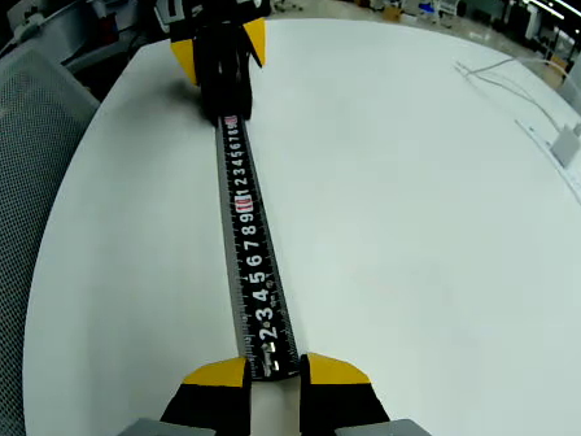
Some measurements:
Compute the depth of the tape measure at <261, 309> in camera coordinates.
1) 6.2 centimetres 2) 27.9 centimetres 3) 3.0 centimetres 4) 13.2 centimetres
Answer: 4)
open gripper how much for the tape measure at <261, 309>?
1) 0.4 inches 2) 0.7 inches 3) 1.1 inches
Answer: 3)
